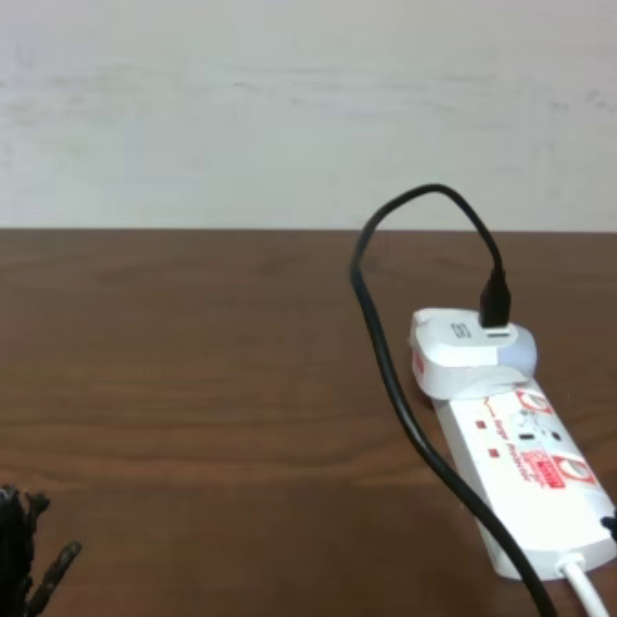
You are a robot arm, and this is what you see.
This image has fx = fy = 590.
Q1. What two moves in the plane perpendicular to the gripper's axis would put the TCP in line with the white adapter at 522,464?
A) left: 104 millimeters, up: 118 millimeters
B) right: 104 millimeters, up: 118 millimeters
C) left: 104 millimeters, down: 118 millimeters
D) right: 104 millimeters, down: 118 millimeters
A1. D

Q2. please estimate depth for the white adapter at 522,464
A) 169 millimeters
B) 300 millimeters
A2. B

